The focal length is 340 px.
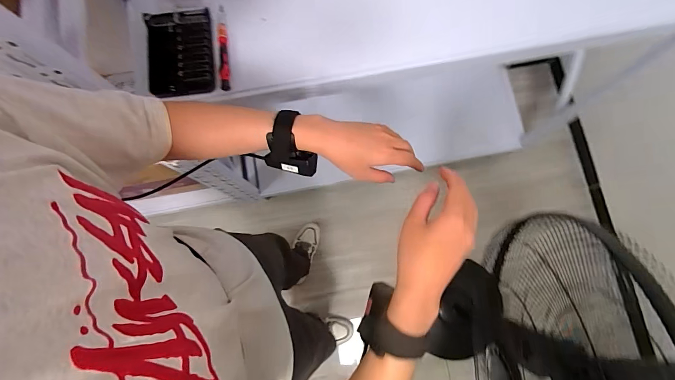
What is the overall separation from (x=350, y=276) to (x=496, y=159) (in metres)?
0.89

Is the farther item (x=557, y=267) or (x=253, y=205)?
(x=253, y=205)

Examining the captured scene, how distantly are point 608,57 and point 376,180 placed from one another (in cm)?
99.2

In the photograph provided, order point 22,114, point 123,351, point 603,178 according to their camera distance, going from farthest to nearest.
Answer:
point 603,178 → point 22,114 → point 123,351

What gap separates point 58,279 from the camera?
222 mm

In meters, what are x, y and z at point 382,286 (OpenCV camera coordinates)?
(0.055, 0.117, 0.397)

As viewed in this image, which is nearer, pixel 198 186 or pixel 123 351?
pixel 123 351

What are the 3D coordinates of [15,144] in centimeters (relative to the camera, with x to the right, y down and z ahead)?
(-24.5, -3.5, 26.9)

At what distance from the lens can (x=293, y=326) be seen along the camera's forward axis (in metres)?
0.75

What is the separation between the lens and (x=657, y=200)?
3.676 feet

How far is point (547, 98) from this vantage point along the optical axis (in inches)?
60.61

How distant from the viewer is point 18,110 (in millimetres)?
288

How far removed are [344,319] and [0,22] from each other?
1.25 meters

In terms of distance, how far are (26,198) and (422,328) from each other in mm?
340

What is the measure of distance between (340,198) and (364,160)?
40.41 inches

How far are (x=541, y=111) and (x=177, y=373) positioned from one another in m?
1.78

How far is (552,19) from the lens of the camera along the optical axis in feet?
3.27

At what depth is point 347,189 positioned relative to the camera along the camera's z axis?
58.16 inches

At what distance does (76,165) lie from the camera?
32.3 centimetres

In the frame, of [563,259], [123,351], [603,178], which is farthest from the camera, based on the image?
[603,178]

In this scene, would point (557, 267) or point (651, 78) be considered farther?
point (651, 78)

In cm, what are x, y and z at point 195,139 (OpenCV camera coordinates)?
(-17.7, -6.3, 43.1)

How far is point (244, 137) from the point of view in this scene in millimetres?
440
